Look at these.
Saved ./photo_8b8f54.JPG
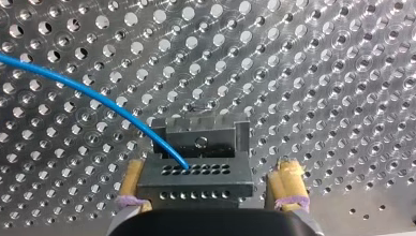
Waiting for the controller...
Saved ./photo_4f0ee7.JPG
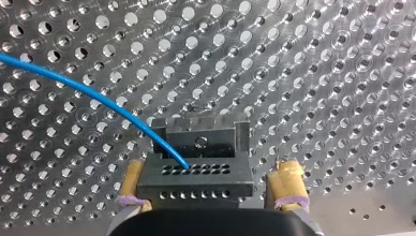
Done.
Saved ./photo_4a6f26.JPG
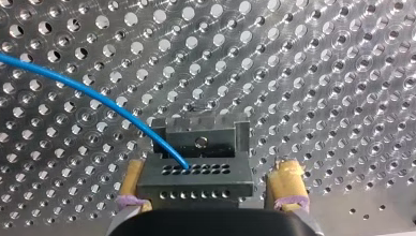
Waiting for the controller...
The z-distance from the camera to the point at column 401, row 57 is 25 cm.
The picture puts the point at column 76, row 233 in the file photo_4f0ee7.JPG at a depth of 31 cm.
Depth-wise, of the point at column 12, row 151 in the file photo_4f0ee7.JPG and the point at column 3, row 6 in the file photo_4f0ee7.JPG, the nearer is the point at column 3, row 6 in the file photo_4f0ee7.JPG.
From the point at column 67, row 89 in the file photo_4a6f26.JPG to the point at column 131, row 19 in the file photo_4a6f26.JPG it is 7 cm.
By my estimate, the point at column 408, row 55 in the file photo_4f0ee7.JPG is 25 cm from the camera.
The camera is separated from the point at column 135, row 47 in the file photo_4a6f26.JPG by 24 cm.
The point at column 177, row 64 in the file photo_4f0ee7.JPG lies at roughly 24 cm from the camera.
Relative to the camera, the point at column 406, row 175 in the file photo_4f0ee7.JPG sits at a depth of 31 cm.
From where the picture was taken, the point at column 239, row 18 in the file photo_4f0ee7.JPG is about 23 cm away.
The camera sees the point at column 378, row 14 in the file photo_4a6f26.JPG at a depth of 24 cm.
